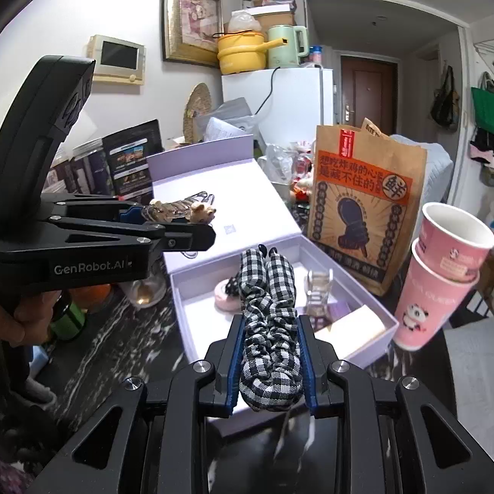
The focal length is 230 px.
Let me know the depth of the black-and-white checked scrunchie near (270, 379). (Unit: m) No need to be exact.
approx. 0.09 m
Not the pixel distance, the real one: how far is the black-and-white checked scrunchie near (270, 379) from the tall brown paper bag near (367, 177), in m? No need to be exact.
approx. 0.27 m
